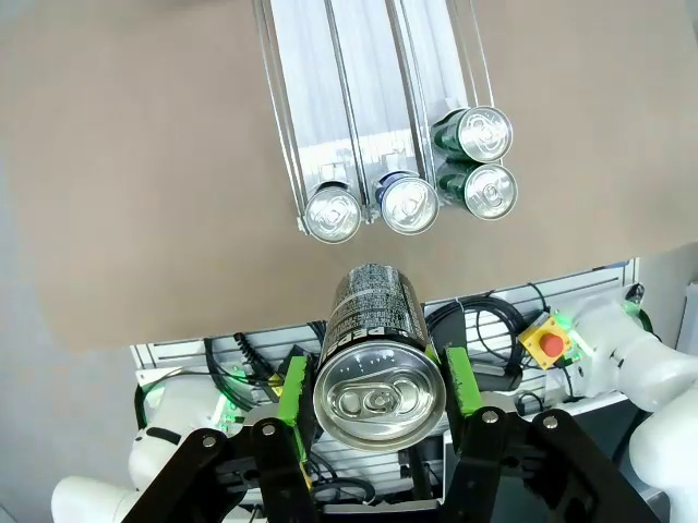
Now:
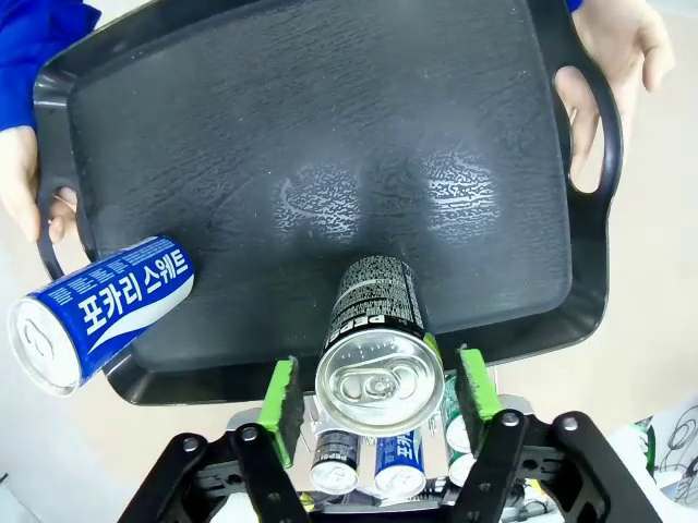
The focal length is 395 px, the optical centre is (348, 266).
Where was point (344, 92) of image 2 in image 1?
out of view
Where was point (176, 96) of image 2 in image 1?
out of view
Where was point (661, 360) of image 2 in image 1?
[647, 189]
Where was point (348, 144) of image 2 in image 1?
out of view
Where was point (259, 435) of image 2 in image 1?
on the gripper
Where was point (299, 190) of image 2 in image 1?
out of view
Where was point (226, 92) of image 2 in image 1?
out of view
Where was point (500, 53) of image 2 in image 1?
out of view
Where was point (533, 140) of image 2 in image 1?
out of view
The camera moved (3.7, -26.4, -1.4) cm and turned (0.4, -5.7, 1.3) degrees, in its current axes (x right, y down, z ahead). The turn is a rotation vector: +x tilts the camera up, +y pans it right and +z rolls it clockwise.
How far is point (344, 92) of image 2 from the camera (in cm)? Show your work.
In image 1: out of view, so can't triangulate
Depth ~ 23.2 cm
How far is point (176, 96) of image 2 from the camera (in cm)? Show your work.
In image 1: out of view, so can't triangulate
Depth ~ 23.9 cm
